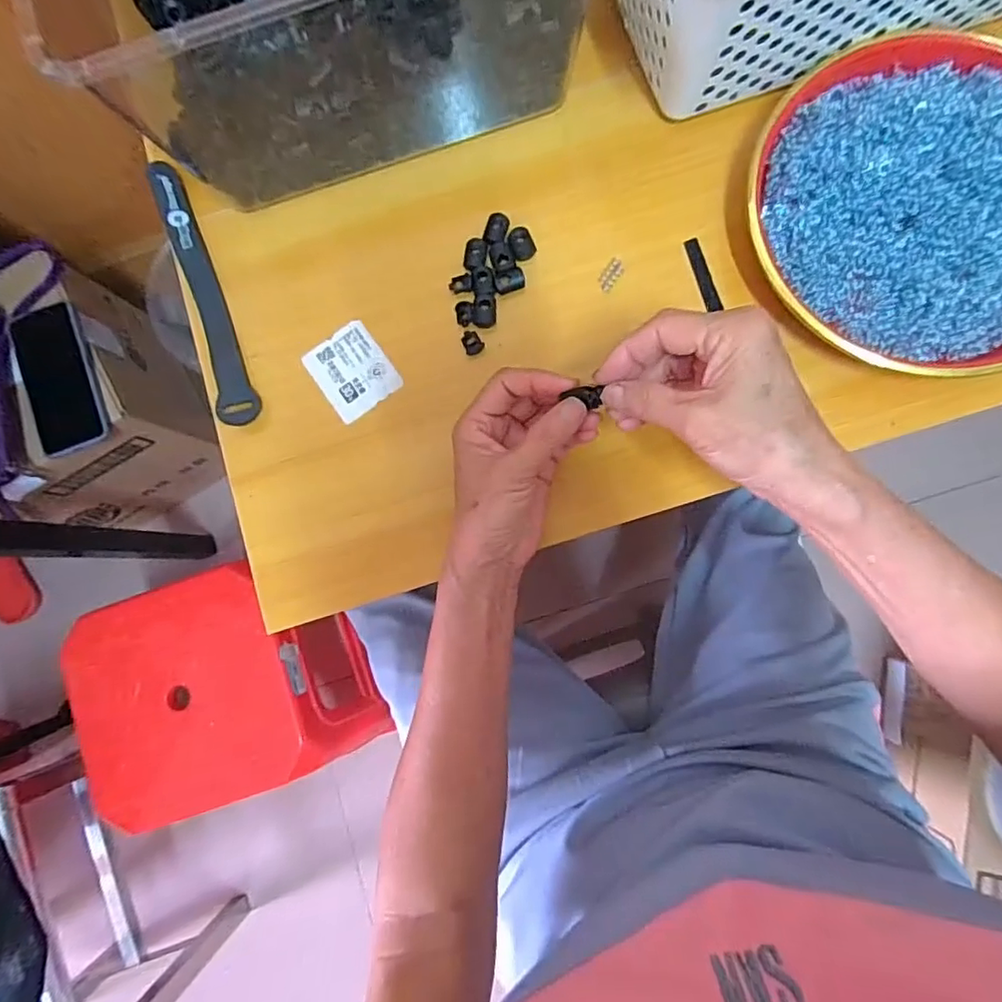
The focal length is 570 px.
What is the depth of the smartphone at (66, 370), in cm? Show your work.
Edges: (35, 310), (83, 447)
True size across the view ≈ 16.2 cm
Size in the image = √((83 - 35)² + (447 - 310)²) = 145 px
Depth = focal length × true size / size in the image = 570 × 16.2 / 145 = 63.7 cm
